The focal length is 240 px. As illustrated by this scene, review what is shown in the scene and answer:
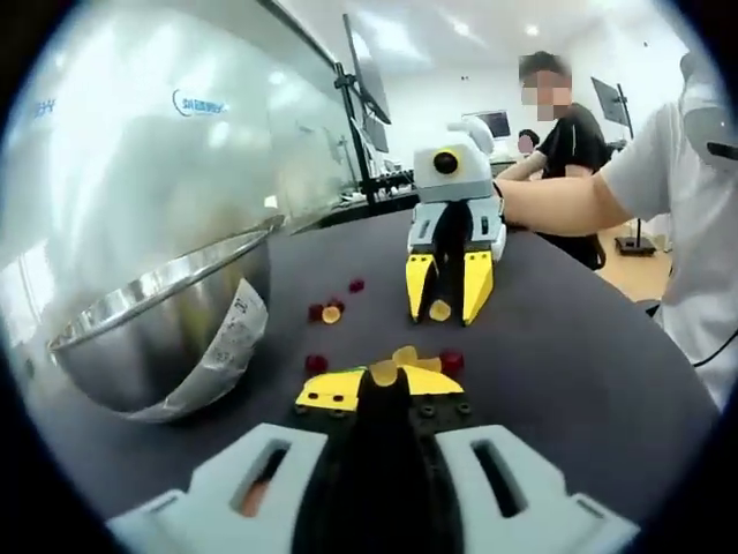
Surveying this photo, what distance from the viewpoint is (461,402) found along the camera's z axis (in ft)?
0.25

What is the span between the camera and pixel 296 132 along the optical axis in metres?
1.20

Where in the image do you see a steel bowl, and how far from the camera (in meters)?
(173, 323), 0.071 meters

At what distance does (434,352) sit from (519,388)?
0.06 meters

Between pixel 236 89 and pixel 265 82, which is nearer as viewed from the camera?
pixel 236 89

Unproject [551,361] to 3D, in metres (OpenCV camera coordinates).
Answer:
(0.093, 0.050, 0.098)

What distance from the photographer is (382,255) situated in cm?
35.6

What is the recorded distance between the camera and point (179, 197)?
19.08 inches

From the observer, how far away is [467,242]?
7.10 inches

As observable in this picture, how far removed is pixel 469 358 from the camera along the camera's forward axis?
4.88 inches

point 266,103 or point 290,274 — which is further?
point 266,103

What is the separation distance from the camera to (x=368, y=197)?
1.10 m

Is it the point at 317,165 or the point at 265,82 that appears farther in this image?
the point at 317,165

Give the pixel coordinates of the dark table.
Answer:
(600, 369)

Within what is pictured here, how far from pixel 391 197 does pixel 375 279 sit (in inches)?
37.12

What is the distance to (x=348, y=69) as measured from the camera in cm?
202.3

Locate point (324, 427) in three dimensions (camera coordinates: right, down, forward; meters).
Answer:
(-0.016, 0.050, 0.063)

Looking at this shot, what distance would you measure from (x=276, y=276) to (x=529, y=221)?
40.3 centimetres

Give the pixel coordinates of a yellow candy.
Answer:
(385, 371)

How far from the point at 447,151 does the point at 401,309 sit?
5.53 inches
